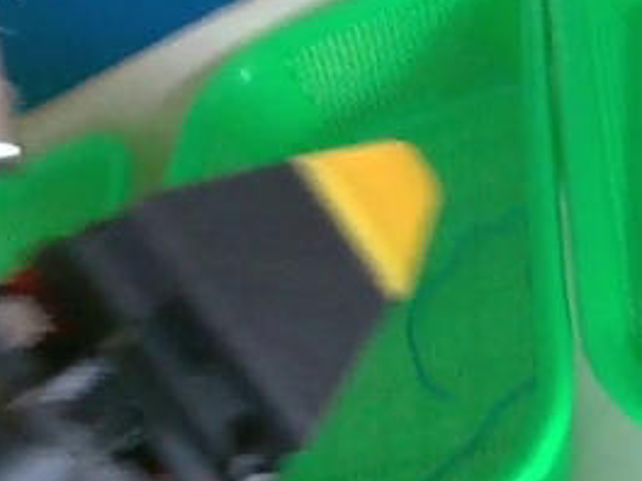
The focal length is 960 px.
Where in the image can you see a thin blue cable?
(412, 324)

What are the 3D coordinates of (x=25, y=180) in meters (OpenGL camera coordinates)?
(-0.221, 0.046, -0.750)

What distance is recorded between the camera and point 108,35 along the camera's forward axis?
67.9 centimetres

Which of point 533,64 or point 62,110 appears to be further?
point 62,110

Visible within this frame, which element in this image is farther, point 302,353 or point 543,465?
point 543,465

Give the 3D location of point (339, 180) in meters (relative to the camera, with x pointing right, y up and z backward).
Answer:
(0.004, 0.012, -0.195)

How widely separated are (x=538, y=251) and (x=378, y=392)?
0.558ft

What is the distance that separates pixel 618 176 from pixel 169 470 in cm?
32.0

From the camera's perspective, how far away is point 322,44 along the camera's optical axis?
2.129 feet

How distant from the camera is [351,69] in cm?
66.0

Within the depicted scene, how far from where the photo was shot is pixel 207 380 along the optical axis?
0.193 m

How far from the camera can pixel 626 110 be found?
19.62 inches

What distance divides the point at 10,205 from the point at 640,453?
52.2 cm

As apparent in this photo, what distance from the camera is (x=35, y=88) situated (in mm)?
719

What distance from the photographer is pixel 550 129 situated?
46.2cm

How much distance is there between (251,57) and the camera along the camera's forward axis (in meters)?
0.663

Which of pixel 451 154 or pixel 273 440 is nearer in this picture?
pixel 273 440

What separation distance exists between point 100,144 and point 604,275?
42.6 centimetres
